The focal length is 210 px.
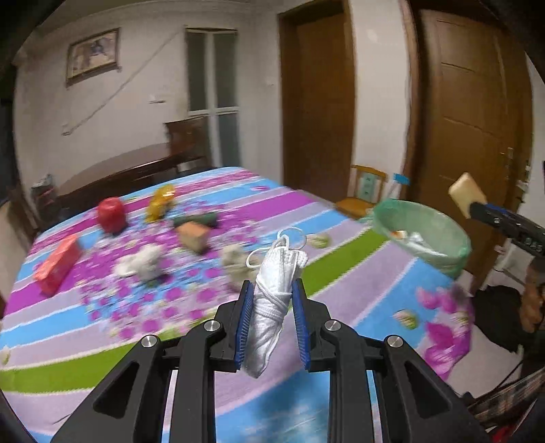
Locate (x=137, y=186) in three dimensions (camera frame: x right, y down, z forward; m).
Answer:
(-0.745, -0.251, 0.958)

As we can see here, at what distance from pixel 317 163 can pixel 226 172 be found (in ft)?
5.351

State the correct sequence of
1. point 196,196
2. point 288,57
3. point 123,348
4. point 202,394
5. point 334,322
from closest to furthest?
point 202,394
point 334,322
point 123,348
point 196,196
point 288,57

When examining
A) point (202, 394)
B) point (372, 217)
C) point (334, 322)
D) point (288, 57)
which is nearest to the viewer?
point (202, 394)

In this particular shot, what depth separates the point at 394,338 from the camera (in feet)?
0.214

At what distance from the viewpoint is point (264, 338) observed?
4.06 inches

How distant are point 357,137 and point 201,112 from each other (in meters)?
1.709

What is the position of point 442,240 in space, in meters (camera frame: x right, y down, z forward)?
(0.431, 0.022, 0.399)

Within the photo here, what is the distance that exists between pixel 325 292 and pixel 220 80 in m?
2.609

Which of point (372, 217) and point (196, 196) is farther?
point (196, 196)

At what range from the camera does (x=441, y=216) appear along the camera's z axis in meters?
0.406

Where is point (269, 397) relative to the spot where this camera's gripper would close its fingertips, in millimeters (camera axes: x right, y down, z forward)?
(-2, 105, 6)

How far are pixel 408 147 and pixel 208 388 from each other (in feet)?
4.969

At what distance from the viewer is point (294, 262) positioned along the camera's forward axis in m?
0.132

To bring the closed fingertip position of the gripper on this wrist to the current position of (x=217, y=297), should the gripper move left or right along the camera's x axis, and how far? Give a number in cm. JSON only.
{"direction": "left", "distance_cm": 6.5}

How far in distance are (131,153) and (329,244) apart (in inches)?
72.39

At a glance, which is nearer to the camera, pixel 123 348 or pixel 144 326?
pixel 123 348

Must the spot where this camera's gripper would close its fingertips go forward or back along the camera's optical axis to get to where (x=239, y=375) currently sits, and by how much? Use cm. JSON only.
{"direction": "forward", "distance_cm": 2.4}

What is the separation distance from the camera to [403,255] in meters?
0.289

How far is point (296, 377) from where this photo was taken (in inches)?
5.99

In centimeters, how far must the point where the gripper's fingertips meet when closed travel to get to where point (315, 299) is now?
11.9

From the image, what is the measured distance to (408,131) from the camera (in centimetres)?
103.7

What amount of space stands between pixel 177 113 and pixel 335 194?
1889 mm

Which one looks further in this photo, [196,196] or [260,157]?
[260,157]

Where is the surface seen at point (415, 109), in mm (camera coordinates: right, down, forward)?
(914, -782, 927)

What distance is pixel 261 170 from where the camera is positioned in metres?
2.602

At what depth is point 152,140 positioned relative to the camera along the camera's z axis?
1.790 m
